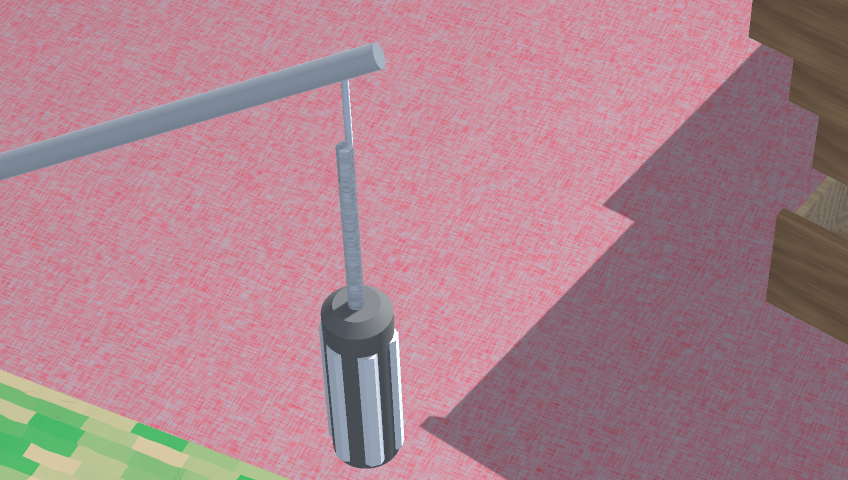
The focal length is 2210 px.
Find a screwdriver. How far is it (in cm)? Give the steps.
Location: (360, 349)
Opposite edges: (321, 308), (390, 301)
Apparent span = sqrt((390 - 321)^2 + (308 - 301)^2) = 69 px
Physical span: about 1.7 cm
Depth = focal length * physical span / apparent span = 2210 * 1.7 / 69 = 54.4 cm
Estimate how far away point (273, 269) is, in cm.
230.3
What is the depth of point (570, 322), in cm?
224.3
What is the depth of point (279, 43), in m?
2.54
